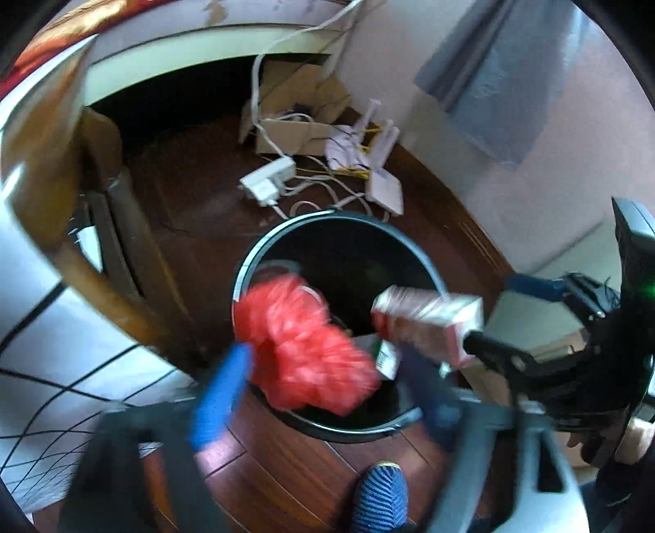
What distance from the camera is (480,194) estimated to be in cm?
59.6

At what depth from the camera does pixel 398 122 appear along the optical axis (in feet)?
2.17

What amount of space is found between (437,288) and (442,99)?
465 millimetres

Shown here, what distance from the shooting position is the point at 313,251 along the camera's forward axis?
0.33 meters

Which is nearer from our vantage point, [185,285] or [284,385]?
[284,385]

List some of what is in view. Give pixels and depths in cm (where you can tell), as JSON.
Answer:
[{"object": "white plug box", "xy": [268, 183], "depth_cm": 52.7}, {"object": "red bag", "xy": [305, 349], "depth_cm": 13.4}, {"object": "table leg", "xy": [111, 304]}, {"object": "checked table", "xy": [49, 361]}, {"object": "bin", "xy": [246, 263], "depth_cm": 22.7}]

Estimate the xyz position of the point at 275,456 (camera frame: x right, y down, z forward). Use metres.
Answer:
(-0.079, 0.311, 0.357)

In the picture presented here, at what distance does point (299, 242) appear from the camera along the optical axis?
0.30 m

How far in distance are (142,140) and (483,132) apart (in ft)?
3.10

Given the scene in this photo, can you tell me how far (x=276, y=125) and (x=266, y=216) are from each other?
252 mm

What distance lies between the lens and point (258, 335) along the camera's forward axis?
0.419 feet

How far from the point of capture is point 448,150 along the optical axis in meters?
0.60

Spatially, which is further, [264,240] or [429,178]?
[429,178]

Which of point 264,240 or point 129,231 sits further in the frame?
point 129,231

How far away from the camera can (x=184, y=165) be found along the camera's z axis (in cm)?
56.8

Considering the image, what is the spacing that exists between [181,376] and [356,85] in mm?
941

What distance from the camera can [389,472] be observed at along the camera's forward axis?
0.35m

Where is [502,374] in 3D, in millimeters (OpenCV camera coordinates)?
(111, 57, 114)
